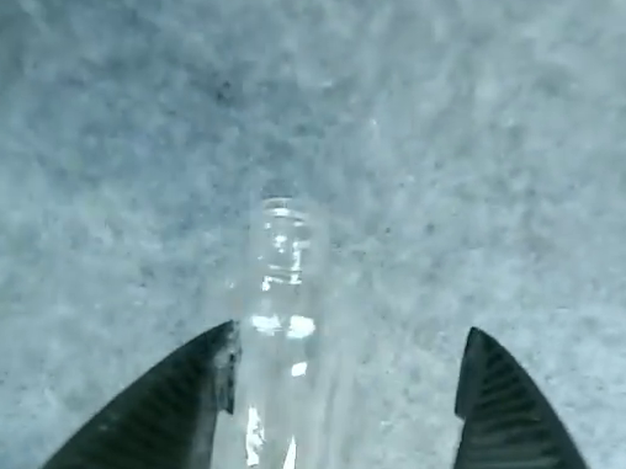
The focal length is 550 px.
Depth ordering question: the point at x=394, y=297 in front of the point at x=459, y=5 relative to the camera?
1. No
2. Yes
1.
Depth ordering question: the point at x=493, y=153 in front of the point at x=588, y=427 relative to the camera?
1. Yes
2. No
1.
Depth to the point at x=186, y=213, please.
1. 0.083 meters
2. 0.152 meters
3. 0.024 meters
4. 0.045 meters
2.
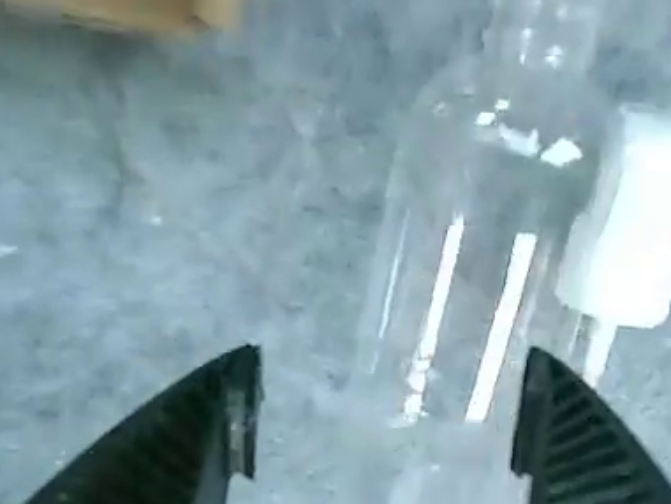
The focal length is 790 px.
Depth ordering question: the point at x=238, y=462 in front of the point at x=476, y=457 relative to the camera?
1. No
2. Yes
2.
Depth to the point at x=486, y=319, please.
1. 0.185 meters
2. 0.094 meters
1.
